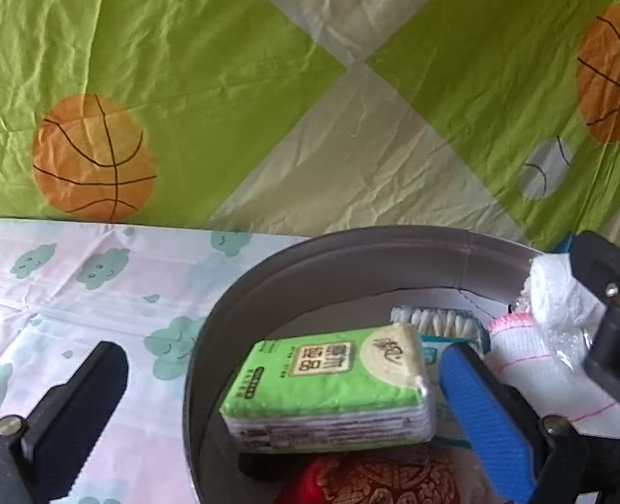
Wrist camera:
**Question:** If I'm looking through this camera, how far away is the cloud-print cloth at (17, 298)?
**Answer:** approximately 255 millimeters

**Question:** How far into the scene is the green tissue pack at (330, 384), counting from the camera?
**Answer:** approximately 114 millimeters

**Question:** How far are the green tissue pack at (330, 384) and point (23, 117) from each other?
**Answer:** approximately 380 millimeters

**Question:** Which is the closer of the two, point (362, 299) or point (591, 318)?
**Answer:** point (591, 318)

**Question:** Give me the range from the camera to point (176, 55).
**Answer:** approximately 261 millimeters

**Question:** Along the viewing direction, how far away is point (432, 486)?
**Answer:** approximately 112 millimeters

**Question:** how far point (136, 145) from the round grey tub at (355, 243)
**Answer:** approximately 216 millimeters

**Question:** From the camera, how far is the round grey tub at (355, 243)?
**Answer:** approximately 254 millimeters

